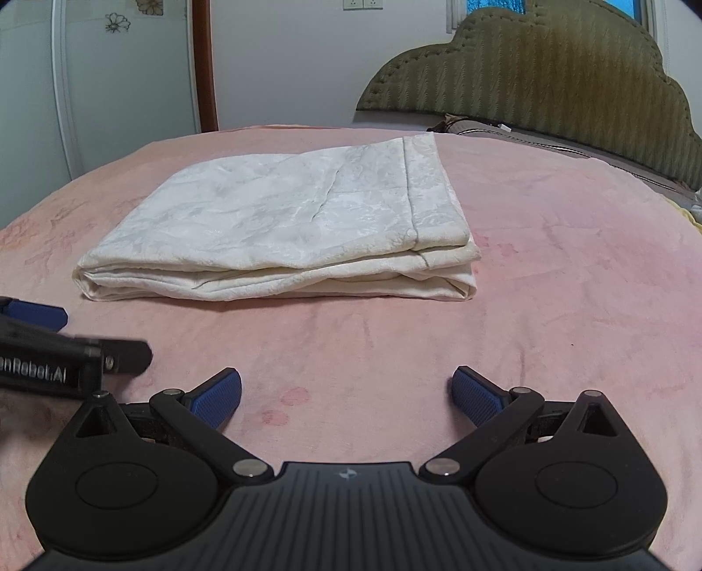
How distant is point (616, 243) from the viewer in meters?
0.261

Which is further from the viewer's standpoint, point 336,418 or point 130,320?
point 130,320

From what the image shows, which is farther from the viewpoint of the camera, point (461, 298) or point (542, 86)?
point (542, 86)

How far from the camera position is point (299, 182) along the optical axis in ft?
0.974

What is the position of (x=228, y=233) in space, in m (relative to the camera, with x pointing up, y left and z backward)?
(0.045, 0.086, -0.216)

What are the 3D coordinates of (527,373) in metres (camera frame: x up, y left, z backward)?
(-0.039, -0.092, -0.149)

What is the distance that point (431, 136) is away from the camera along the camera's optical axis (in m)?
0.292

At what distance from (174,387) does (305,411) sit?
0.237 ft

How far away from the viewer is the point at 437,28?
38.50 inches

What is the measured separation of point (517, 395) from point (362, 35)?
1.490m

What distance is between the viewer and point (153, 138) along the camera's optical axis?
3.512ft

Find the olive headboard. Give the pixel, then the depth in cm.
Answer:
(548, 74), 93.6 cm

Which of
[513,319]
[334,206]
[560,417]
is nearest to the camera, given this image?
[560,417]

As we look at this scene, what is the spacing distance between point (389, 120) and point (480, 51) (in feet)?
1.700

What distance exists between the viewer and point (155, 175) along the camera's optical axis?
0.425 metres

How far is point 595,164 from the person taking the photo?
53.7 centimetres

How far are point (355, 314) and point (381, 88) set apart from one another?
1319 millimetres

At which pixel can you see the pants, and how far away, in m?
(281, 229), 0.215 m

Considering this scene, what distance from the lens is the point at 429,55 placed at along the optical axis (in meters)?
1.036
